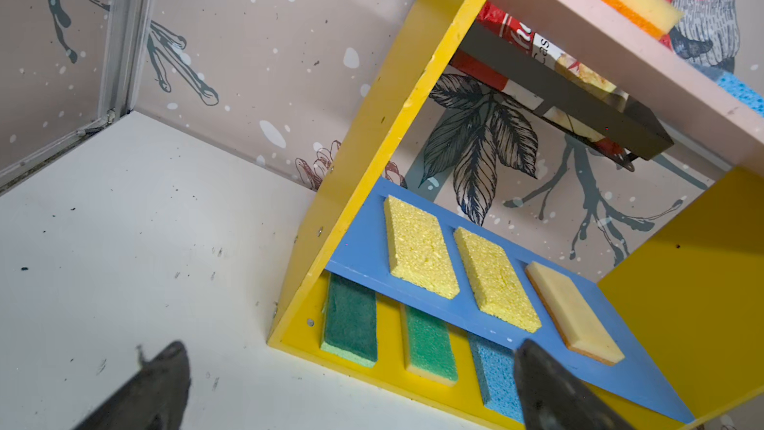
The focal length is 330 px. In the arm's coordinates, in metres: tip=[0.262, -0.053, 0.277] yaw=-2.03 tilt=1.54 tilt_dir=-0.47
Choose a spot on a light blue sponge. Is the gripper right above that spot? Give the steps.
Light blue sponge: pixel (719, 76)
Where the gripper would land: below the image
Error right in the image ~ 0.229 m
Error up in the image ~ 0.184 m
Image right, in the arm's axes = (cos(yaw), sin(yaw)) = (cos(-2.03), sin(-2.03)) = (-0.443, -0.896)
Image up, in the arm's axes = (-sin(yaw), cos(yaw)) = (0.896, -0.443)
Move = error right * image right + error up * image up = 0.229 * (-0.443, -0.896) + 0.184 * (0.896, -0.443) = (0.063, -0.287) m
New position = tip + move = (0.262, -0.053) + (0.063, -0.287) = (0.325, -0.340) m
Length of the move = sqrt(0.063**2 + (-0.287)**2) = 0.294 m
Lined up (within 0.02 m)? 0.294 >= 0.02, so no
